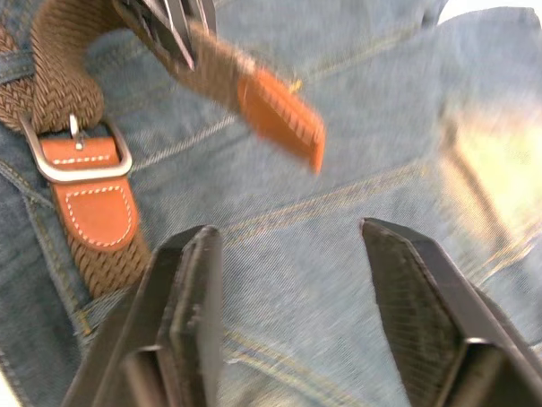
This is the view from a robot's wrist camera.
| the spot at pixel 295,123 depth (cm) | 10.8 |
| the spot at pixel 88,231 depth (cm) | 13.8 |
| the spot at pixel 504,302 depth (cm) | 25.6 |
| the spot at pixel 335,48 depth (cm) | 26.4 |
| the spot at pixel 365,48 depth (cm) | 27.5 |
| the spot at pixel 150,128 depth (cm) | 19.2 |
